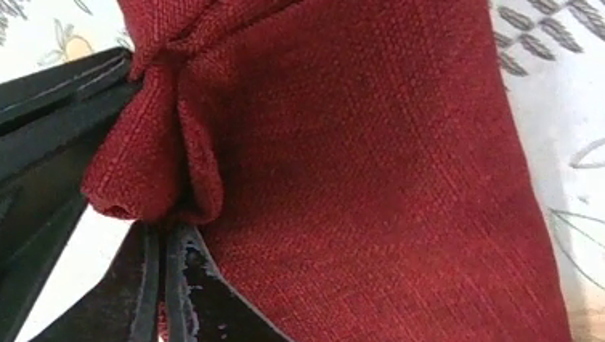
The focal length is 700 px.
Which is at less depth: the spot at pixel column 111, row 304 or the spot at pixel column 365, row 325? Use a full sentence.
=> The spot at pixel column 111, row 304 and the spot at pixel column 365, row 325 differ in depth, and the closer of them is the spot at pixel column 111, row 304.
The spot at pixel column 111, row 304 is how far from the spot at pixel column 267, row 227? Use a full sentence.
=> The spot at pixel column 267, row 227 and the spot at pixel column 111, row 304 are 0.055 m apart.
What distance separates the spot at pixel column 536, row 212 from the spot at pixel column 52, row 2? Use a full sentence.
=> The distance of the spot at pixel column 536, row 212 from the spot at pixel column 52, row 2 is about 0.131 m.
Tell me the distance from the camera to the spot at pixel column 536, row 212. Use a full sentence.
=> The spot at pixel column 536, row 212 lies at roughly 0.156 m from the camera.
The spot at pixel column 52, row 2 is how far from the camera? Use a full sentence.
=> The distance from the camera to the spot at pixel column 52, row 2 is 0.181 m.
What's the distance to the spot at pixel column 385, row 297 from the camera position? Use a full sentence.
=> The camera sees the spot at pixel column 385, row 297 at a depth of 0.157 m.
Give me the depth of the spot at pixel column 267, row 227. Use a full sentence.
=> The spot at pixel column 267, row 227 is at a depth of 0.144 m.
